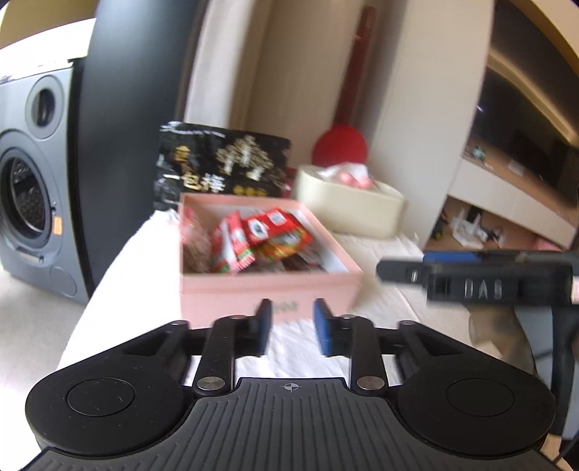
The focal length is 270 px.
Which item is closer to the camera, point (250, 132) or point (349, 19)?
point (250, 132)

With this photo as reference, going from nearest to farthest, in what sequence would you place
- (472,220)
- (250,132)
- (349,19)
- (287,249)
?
(287,249)
(250,132)
(349,19)
(472,220)

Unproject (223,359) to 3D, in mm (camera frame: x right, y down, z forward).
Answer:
(-19, 34, 71)

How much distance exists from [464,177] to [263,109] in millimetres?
975

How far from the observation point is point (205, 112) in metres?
0.482

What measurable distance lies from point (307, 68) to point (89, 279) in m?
1.017

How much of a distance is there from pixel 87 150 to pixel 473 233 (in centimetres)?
207.2

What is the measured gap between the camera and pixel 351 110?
119.4 centimetres

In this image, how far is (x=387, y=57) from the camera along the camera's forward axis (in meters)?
0.897

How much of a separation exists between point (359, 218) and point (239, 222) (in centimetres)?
26.3

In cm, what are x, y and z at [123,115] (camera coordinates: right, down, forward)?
(-39.0, -29.1, 50.1)

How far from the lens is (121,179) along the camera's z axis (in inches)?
22.96

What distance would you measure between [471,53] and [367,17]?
21.14 inches

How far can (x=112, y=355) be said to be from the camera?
0.207 feet

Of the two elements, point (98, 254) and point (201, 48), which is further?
point (98, 254)

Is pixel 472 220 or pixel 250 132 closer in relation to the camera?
pixel 250 132

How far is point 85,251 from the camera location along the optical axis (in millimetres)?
698

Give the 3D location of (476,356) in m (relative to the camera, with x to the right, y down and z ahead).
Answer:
(0.058, 0.036, 0.063)

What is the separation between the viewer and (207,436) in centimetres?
4.2

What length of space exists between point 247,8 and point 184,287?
1.658ft

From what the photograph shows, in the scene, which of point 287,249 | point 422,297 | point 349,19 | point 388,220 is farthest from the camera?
point 349,19

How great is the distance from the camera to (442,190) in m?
1.101

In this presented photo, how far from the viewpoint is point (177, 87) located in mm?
462
